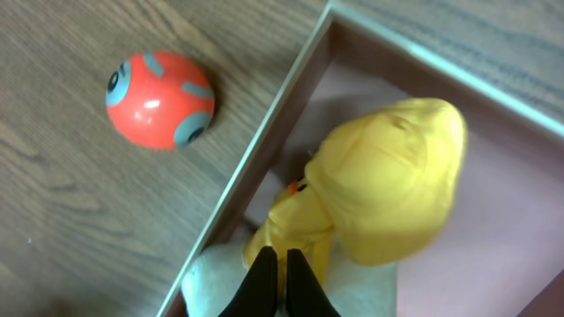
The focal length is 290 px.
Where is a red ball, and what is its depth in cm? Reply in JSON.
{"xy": [159, 93], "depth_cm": 14.5}
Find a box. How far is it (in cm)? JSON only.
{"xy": [478, 274], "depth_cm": 18.3}
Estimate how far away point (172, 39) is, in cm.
19.4
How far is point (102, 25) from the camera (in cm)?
20.2
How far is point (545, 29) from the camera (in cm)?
15.4
